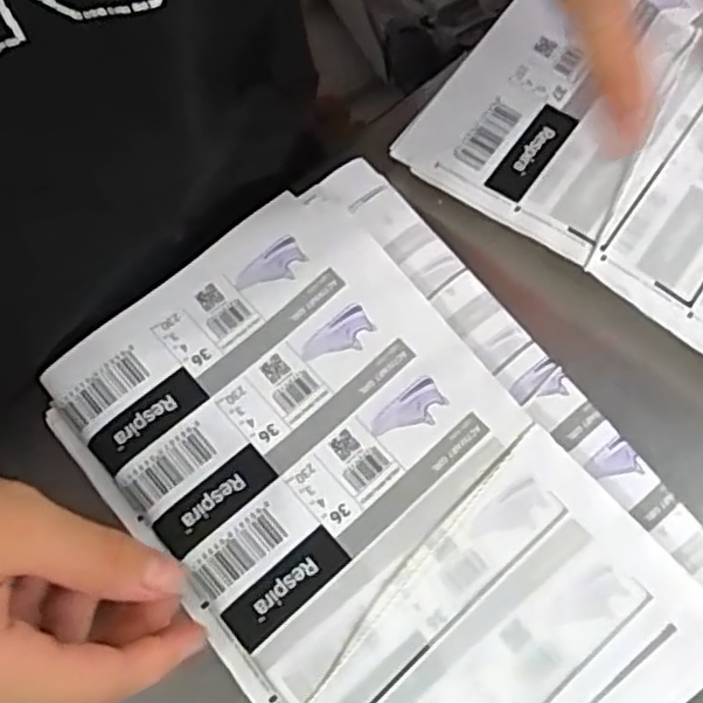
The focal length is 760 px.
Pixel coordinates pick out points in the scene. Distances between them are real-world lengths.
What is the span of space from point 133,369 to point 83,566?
3.89 inches

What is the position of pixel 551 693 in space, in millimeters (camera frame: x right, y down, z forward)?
(74, 126, 275)

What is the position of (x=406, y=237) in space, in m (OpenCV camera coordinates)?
(0.025, -0.050, 0.338)

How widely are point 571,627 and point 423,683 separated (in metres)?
0.059

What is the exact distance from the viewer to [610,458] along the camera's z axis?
11.91 inches

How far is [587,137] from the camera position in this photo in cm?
34.1

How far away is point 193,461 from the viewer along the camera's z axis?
0.304m

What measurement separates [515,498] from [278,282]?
133mm

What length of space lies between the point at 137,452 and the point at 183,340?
5.0 centimetres

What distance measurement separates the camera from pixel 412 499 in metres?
0.297

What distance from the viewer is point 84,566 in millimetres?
238

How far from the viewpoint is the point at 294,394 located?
0.313 m

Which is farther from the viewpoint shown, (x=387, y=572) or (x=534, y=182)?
(x=534, y=182)

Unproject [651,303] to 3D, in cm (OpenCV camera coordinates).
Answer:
(12.7, -2.0, 31.6)

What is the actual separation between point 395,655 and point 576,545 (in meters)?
0.079

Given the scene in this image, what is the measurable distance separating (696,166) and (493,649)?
8.98 inches

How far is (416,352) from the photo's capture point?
314 millimetres

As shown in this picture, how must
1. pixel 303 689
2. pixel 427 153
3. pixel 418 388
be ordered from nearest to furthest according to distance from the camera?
pixel 303 689, pixel 418 388, pixel 427 153

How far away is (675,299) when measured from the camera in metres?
0.316

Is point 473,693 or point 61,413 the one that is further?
point 61,413

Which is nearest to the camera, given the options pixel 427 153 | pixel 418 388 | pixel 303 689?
pixel 303 689

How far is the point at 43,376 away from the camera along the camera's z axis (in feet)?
1.047

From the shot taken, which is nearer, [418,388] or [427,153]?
[418,388]
